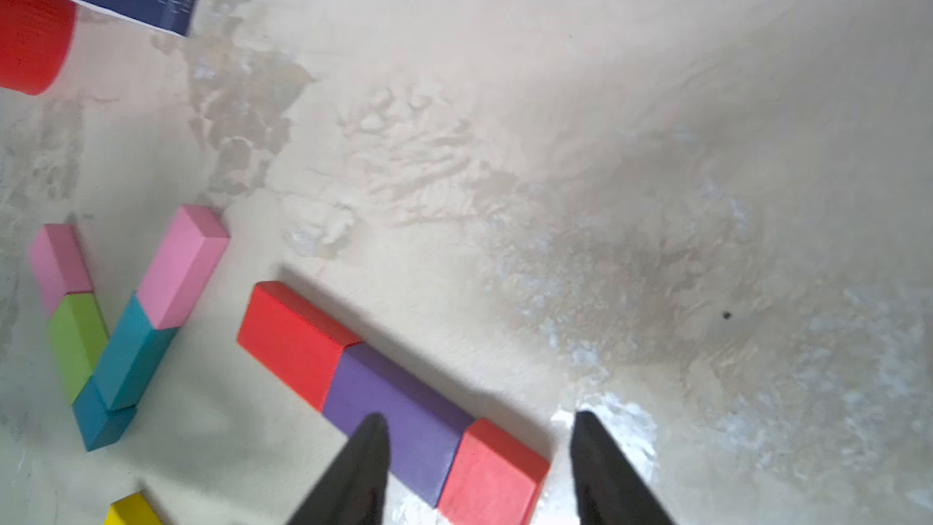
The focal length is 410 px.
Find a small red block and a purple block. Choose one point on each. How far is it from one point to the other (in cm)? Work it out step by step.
Small red block: pixel (496, 476), depth ≈ 14.1 cm
Purple block: pixel (372, 385), depth ≈ 16.5 cm
Difference in the image plane ≈ 5.3 cm
Depth difference = 16.5 - 14.1 = 2.4 cm
Straight-line distance = sqrt(difference in the image plane^2 + depth difference^2) = sqrt(5.3^2 + 2.4^2) = 5.8 cm
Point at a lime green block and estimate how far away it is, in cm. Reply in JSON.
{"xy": [78, 338], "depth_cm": 25.9}
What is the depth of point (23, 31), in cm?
31.1
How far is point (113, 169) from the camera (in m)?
0.288
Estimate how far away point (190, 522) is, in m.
0.222
